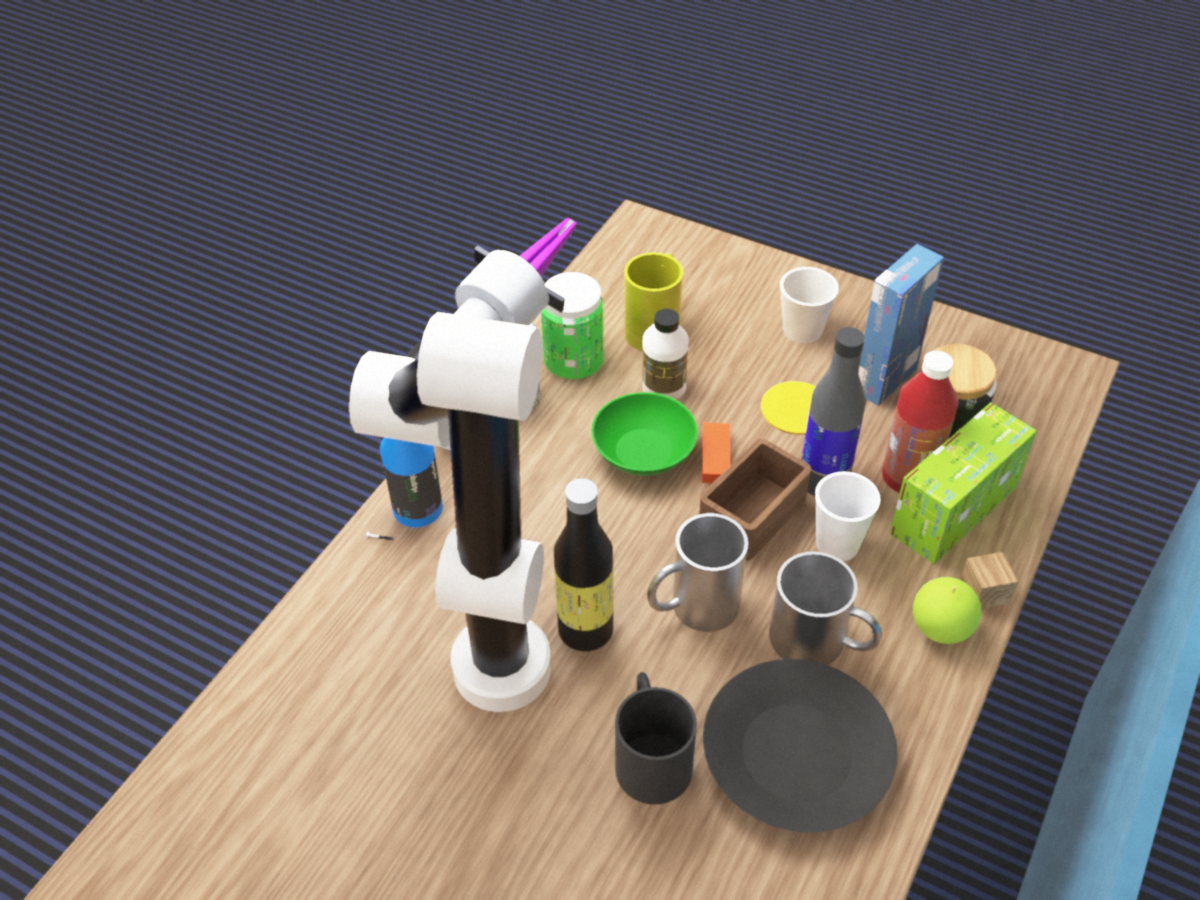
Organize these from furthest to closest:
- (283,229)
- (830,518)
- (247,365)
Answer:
(283,229), (247,365), (830,518)

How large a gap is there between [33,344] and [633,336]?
5.459ft

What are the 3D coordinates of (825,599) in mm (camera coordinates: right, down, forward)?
(243, 161, 1388)

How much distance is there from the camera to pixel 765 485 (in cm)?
152.2

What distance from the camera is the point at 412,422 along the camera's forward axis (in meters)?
1.170

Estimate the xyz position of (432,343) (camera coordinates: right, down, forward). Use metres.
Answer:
(-0.135, -0.086, 1.042)

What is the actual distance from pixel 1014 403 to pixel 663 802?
70.3 centimetres

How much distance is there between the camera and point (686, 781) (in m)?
1.254

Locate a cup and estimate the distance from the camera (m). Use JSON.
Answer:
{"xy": [848, 504], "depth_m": 1.451}

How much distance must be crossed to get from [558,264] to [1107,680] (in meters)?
1.524

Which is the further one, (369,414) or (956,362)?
(956,362)

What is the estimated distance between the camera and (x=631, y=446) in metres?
1.564

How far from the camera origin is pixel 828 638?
1319mm

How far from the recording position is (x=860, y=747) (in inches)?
50.69

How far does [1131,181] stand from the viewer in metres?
3.100

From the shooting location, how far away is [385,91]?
3.388m

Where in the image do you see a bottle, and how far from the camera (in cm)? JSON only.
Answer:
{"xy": [836, 411], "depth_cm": 140.6}

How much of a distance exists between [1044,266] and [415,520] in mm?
1927
